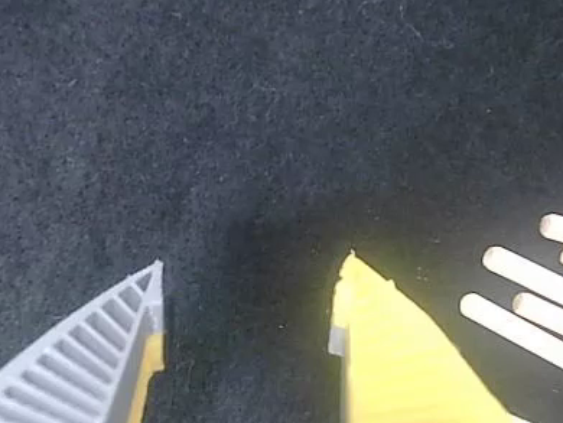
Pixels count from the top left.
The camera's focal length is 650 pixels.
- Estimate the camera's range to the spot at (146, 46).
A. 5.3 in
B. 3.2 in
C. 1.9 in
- A
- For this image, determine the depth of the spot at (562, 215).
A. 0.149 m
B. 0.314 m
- A
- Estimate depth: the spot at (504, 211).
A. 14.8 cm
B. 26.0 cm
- A
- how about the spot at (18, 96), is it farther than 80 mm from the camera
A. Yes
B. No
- A
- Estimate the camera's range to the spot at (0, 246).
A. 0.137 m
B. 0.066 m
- A
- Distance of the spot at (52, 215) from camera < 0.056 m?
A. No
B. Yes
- A
